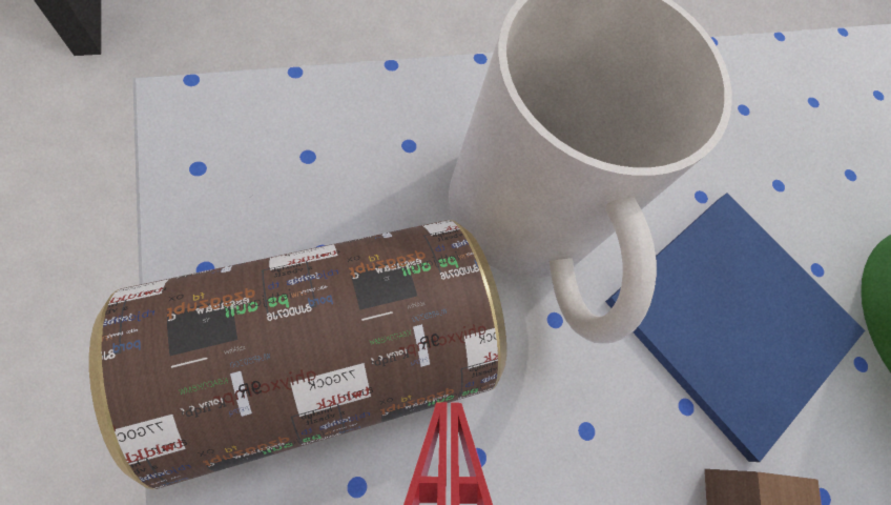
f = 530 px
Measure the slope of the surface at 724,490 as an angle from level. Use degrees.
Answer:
90
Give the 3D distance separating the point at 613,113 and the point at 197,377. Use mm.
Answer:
190
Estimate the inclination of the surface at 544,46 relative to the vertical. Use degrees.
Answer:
0
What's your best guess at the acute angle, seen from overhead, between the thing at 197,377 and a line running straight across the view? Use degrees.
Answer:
16
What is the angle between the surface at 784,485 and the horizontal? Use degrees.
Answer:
0
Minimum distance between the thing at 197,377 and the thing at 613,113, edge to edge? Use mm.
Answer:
14
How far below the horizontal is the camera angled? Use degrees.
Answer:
68
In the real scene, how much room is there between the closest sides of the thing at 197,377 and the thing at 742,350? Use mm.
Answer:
69
